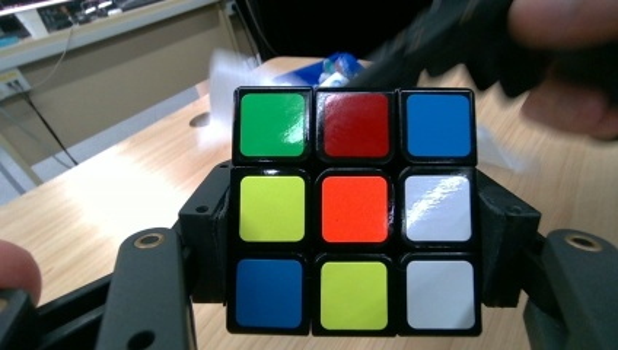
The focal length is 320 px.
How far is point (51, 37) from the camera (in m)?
1.217
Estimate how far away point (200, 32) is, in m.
1.672
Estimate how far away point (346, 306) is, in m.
0.073
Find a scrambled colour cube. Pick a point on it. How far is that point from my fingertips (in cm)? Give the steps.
Where the fingertips would meet: at (336, 180), depth ~ 11.2 cm
Scrambled colour cube: at (353, 212), depth ~ 7.5 cm
Forward = object depth - fingertip depth = 7.5 - 11.2 = -3.7 cm
Right of the fingertips ~ 0.1 cm
Down from the fingertips ~ 0.7 cm
Distance = sqrt(forward**2 + right**2 + down**2) = sqrt((-3.7)**2 + 0.1**2 + 0.7**2) = 3.8 cm
